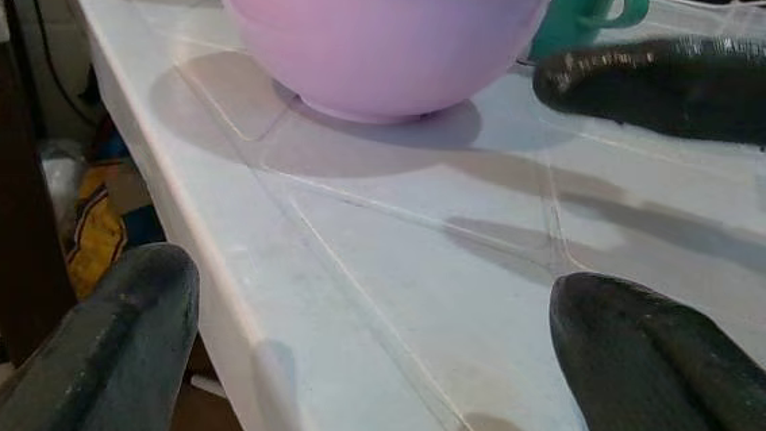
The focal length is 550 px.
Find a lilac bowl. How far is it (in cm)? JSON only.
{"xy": [374, 14], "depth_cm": 17.9}
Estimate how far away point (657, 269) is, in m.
0.17
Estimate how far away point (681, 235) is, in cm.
19.1
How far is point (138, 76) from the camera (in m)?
0.26
